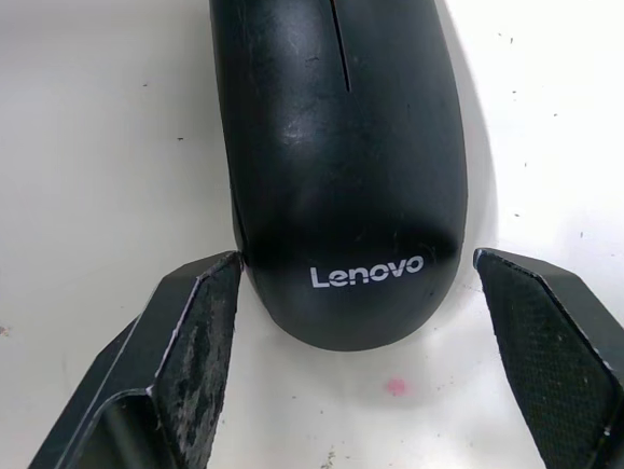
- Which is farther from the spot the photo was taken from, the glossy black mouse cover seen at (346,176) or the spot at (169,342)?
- The glossy black mouse cover seen at (346,176).
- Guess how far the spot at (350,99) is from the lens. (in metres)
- Approx. 0.098 meters.
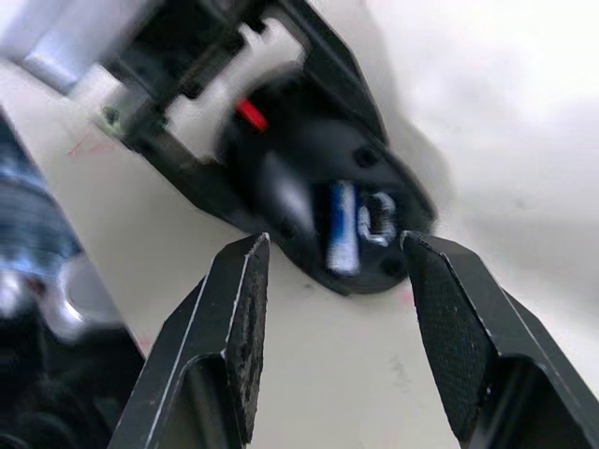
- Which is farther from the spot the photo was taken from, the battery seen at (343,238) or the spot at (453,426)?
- The battery seen at (343,238).
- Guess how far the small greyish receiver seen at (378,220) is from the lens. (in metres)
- Approx. 0.142 meters.
